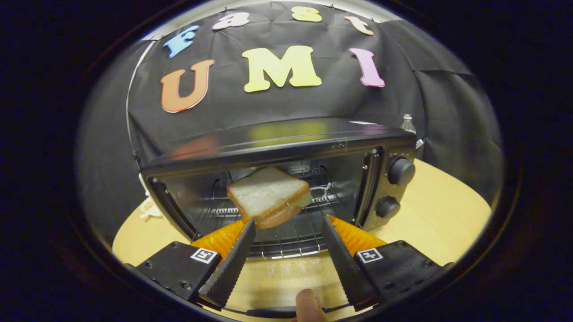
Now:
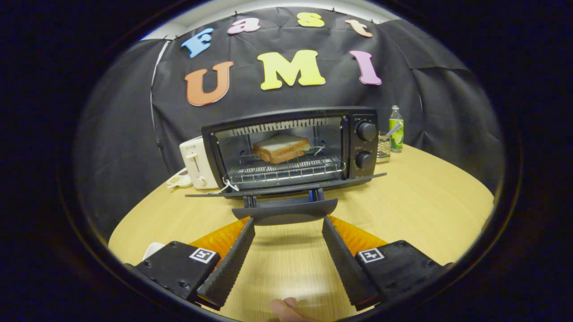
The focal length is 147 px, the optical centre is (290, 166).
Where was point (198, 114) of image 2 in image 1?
[172, 123]
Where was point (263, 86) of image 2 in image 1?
[247, 87]
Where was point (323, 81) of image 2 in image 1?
[319, 82]
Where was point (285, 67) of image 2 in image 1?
[274, 65]
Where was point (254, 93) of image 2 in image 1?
[236, 96]
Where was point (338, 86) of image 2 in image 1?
[336, 87]
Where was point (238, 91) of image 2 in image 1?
[218, 93]
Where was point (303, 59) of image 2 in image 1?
[296, 56]
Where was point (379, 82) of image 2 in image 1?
[382, 84]
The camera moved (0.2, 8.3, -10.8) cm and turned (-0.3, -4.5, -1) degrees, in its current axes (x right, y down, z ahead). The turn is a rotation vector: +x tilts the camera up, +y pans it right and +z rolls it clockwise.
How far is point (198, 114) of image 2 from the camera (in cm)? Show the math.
Match in image 1: (172, 123)
Lens distortion: too large to triangulate
Depth ~ 64.5 cm
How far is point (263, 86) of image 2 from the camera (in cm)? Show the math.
Match in image 1: (247, 87)
Lens distortion: too large to triangulate
Depth ~ 64.4 cm
